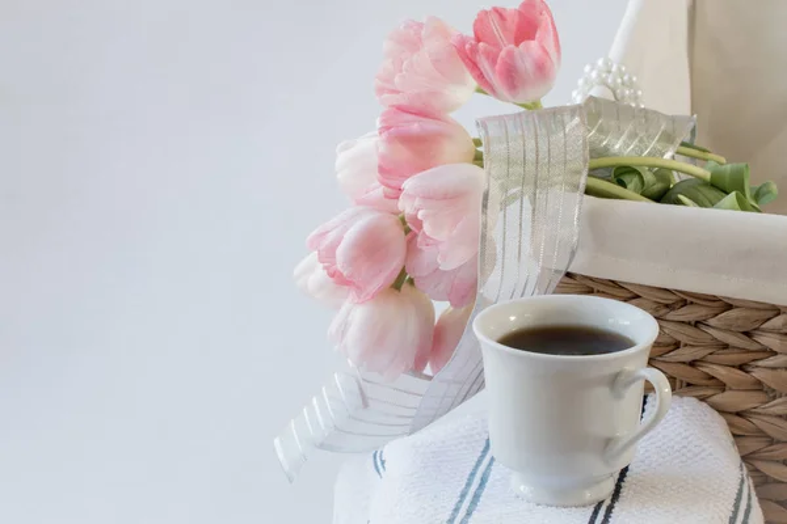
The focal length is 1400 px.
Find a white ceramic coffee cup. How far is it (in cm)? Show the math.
Location: (568, 397)
Opposite edges: (565, 505), (568, 295)
Size in the image = √((568 - 565)² + (505 - 295)²) = 210 px
Actual size ≈ 9.9 cm
Depth = focal length · actual size / size in the image = 1400 · 9.9 / 210 = 66.0 cm
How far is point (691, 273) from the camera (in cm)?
70.5
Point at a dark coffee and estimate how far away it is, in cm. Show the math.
Location: (567, 341)
Opposite edges: (497, 341), (634, 343)
Size in the image = √((634 - 497)² + (343 - 341)²) = 137 px
Actual size ≈ 6.7 cm
Depth = focal length · actual size / size in the image = 1400 · 6.7 / 137 = 68.5 cm
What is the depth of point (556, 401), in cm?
64.9
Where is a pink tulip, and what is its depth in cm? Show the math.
Location: (446, 211)
Opposite edges: (441, 165), (451, 269)
Size in the image = √((451 - 441)² + (269 - 165)²) = 104 px
Actual size ≈ 5.4 cm
Depth = focal length · actual size / size in the image = 1400 · 5.4 / 104 = 72.7 cm
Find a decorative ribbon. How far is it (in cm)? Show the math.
Location: (506, 262)
Opposite edges: (290, 478), (625, 105)
Size in the image = √((625 - 290)² + (478 - 105)²) = 501 px
Actual size ≈ 26.7 cm
Depth = focal length · actual size / size in the image = 1400 · 26.7 / 501 = 74.6 cm
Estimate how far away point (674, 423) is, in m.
0.715
